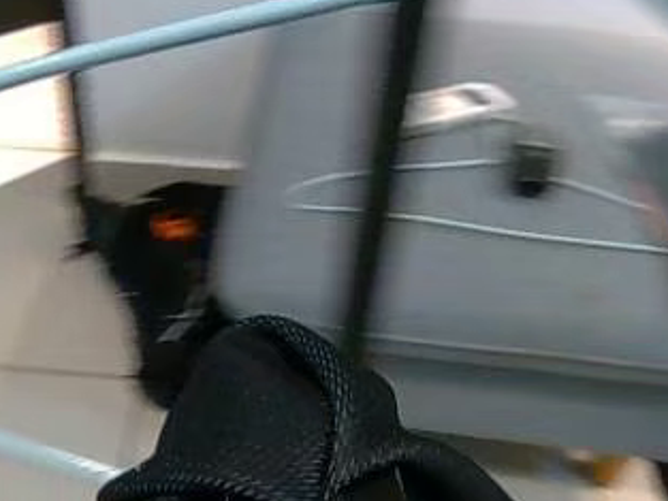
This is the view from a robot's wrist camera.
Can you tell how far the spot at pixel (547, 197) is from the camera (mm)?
approximately 850 mm
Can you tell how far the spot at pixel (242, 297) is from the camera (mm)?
approximately 744 mm
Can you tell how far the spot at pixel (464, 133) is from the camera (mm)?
approximately 898 mm
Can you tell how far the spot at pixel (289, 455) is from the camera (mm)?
approximately 84 mm
